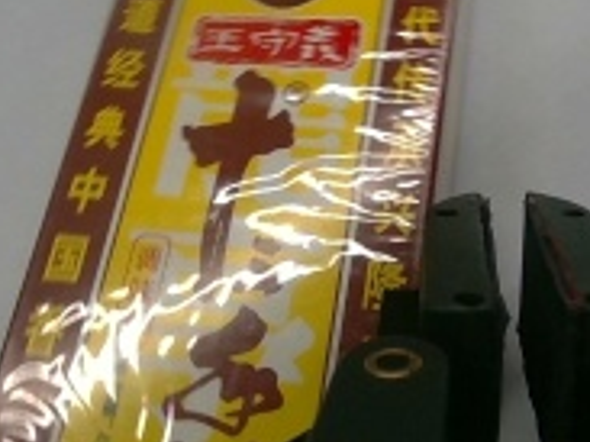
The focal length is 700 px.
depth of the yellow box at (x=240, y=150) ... 4.4 inches
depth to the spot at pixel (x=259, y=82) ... 4.6 inches
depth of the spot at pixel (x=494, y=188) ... 4.9 inches
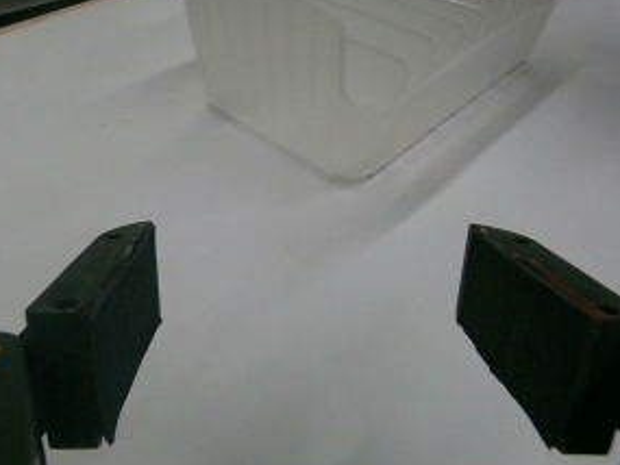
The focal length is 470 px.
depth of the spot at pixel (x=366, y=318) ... 7.8 inches
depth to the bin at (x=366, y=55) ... 9.2 inches
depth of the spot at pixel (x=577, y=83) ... 13.4 inches
